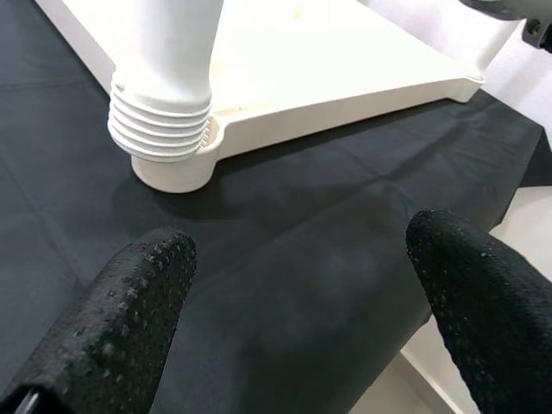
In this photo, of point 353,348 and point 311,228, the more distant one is point 311,228.
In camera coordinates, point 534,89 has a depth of 559 millimeters.
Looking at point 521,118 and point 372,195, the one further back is point 521,118.
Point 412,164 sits 315 millimeters from the camera.
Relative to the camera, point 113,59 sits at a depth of 226 millimeters.
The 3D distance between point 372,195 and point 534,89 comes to 481 millimeters.
